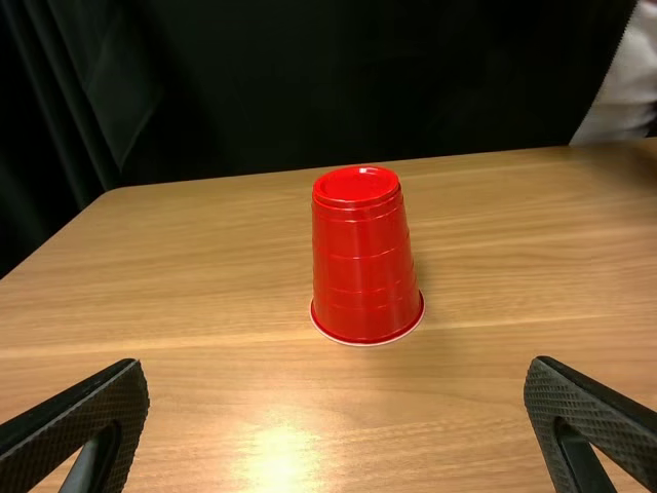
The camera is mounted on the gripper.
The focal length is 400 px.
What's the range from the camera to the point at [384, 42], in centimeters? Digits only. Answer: 57.4
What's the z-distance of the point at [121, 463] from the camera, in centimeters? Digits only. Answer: 7.1
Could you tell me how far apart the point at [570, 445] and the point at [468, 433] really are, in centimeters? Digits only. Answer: 18.8
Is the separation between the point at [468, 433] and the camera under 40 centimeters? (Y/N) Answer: Y
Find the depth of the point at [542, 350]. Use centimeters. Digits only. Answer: 28.0
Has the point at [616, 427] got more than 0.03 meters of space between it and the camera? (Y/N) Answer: Y
